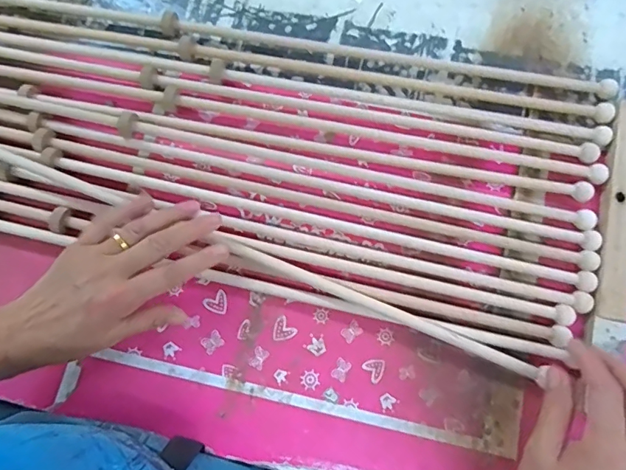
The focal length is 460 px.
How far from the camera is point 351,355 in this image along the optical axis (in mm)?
419

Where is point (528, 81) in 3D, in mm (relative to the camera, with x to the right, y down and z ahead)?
(219, -157, 463)

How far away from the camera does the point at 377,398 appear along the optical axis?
41.3 centimetres

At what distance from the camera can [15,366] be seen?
1.138 feet

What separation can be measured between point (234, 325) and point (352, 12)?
1.139 feet

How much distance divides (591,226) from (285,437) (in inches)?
13.20

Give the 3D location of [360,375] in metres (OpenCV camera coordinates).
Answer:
(0.043, 0.125, 0.416)

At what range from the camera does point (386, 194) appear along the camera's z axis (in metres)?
0.444

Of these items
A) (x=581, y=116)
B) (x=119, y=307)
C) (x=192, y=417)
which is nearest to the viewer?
(x=119, y=307)

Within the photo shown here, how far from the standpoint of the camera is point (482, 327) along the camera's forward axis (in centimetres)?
41.8

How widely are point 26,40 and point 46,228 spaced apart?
0.211m

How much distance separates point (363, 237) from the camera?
0.438m

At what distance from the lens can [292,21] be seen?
0.482 meters

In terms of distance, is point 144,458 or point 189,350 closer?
point 144,458

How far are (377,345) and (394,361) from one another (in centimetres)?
2.0

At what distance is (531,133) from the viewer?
45.3 centimetres

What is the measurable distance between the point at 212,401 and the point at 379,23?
1.350 ft

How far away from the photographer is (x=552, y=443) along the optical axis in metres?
0.342

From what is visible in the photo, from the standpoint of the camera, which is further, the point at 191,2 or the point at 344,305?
the point at 191,2

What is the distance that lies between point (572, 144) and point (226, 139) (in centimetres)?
34.0

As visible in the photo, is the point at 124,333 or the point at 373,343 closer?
the point at 124,333

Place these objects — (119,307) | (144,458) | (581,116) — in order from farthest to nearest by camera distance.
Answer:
1. (581,116)
2. (119,307)
3. (144,458)

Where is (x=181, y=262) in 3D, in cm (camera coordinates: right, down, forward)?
(-10.6, 2.2, 37.0)
